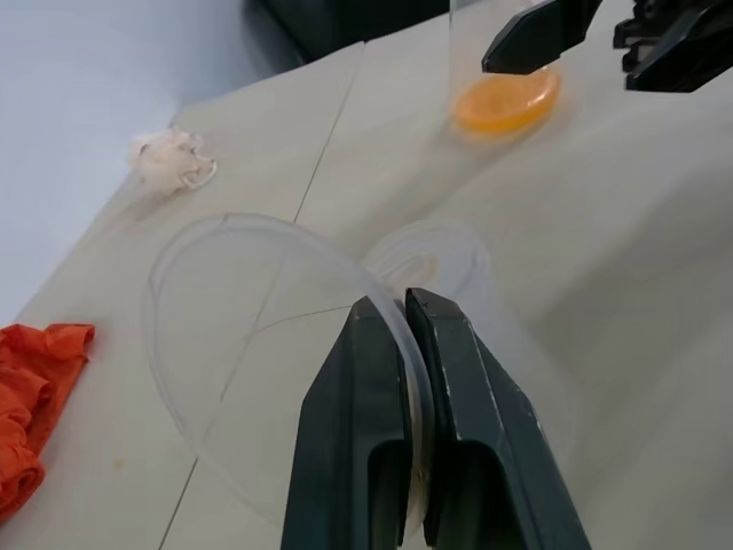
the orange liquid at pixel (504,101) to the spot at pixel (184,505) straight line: 388 millimeters
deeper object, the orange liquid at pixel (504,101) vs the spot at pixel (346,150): the spot at pixel (346,150)
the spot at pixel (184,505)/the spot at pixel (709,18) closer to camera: the spot at pixel (709,18)
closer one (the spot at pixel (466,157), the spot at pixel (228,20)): the spot at pixel (466,157)
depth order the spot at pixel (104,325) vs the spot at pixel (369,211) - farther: the spot at pixel (104,325)
